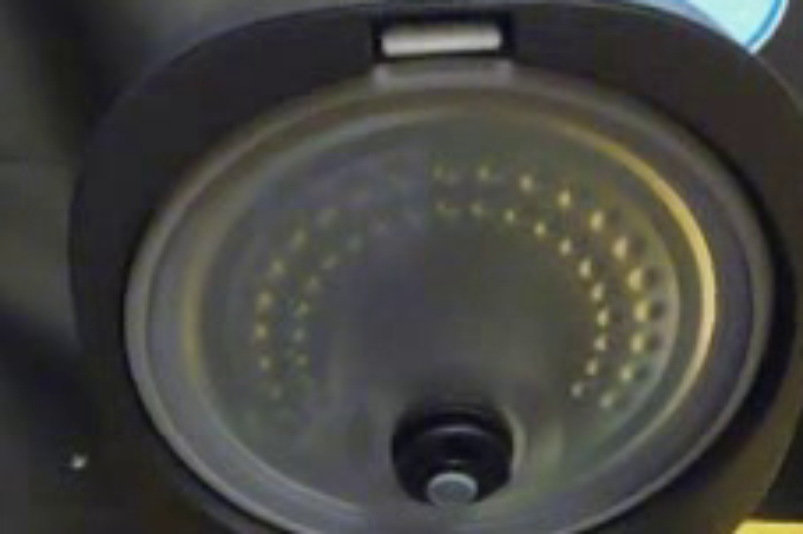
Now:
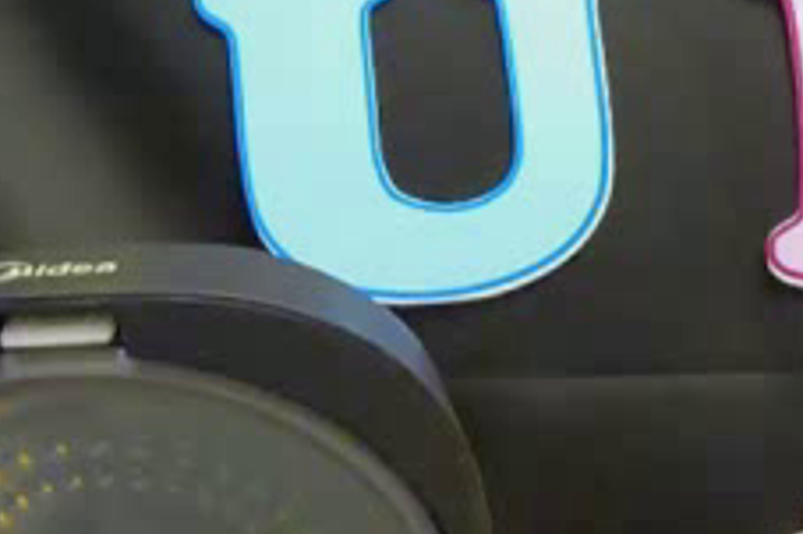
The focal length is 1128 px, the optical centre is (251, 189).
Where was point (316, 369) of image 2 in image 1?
[697, 84]
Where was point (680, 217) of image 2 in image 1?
out of view
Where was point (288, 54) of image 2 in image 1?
out of view
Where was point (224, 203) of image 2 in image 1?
out of view
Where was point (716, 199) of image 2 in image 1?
out of view
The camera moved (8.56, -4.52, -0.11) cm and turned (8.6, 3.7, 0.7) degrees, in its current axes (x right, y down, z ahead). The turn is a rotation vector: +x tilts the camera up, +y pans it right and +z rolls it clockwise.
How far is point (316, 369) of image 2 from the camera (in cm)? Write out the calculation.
In image 1: (697, 84)
Lens distortion: too large to triangulate
Depth by eye ≈ 30.5 cm
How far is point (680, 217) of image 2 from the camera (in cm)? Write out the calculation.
In image 1: out of view, so can't triangulate
Depth by eye ≈ 79.0 cm
